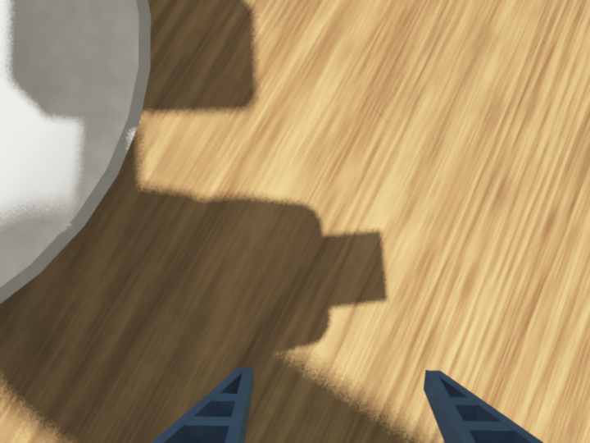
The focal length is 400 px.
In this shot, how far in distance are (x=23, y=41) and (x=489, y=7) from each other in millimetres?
192

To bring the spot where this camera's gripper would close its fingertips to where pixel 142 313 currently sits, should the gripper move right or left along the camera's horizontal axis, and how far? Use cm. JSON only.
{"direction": "left", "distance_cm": 6.4}

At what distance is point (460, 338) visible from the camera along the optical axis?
0.544 ft

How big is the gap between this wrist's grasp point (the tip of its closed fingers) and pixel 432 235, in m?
0.088

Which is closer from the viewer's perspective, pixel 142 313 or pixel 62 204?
pixel 62 204

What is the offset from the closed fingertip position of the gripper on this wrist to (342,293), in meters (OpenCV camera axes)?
(0.007, -0.011, 0.055)

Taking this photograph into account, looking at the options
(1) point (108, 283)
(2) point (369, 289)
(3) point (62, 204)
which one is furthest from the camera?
(2) point (369, 289)

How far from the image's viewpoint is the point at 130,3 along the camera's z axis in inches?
4.34

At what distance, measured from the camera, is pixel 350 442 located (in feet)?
0.494

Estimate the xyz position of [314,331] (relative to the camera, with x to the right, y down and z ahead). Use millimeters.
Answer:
(7, 42, 151)

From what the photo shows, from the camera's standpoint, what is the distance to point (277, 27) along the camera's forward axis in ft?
0.522

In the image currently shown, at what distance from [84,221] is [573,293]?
200 millimetres

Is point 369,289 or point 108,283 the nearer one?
point 108,283

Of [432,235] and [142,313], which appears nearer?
[142,313]

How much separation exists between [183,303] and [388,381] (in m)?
0.085

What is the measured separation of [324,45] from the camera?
0.163 meters

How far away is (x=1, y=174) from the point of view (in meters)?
0.127

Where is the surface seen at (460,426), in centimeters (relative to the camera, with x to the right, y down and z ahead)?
(3.3, 4.1, 8.0)

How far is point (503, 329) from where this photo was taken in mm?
171

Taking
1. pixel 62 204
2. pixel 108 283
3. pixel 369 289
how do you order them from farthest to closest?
pixel 369 289 > pixel 108 283 > pixel 62 204

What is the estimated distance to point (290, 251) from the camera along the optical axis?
0.152 metres

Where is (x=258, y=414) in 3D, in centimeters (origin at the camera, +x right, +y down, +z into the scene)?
(-1.3, 7.0, 14.4)

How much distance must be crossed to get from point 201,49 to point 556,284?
0.597 ft

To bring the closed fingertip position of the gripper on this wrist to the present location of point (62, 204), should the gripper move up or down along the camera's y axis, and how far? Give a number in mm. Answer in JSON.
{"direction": "up", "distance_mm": 44}

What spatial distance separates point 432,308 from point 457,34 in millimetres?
122

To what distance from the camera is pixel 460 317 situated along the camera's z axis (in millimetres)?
167

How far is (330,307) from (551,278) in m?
0.105
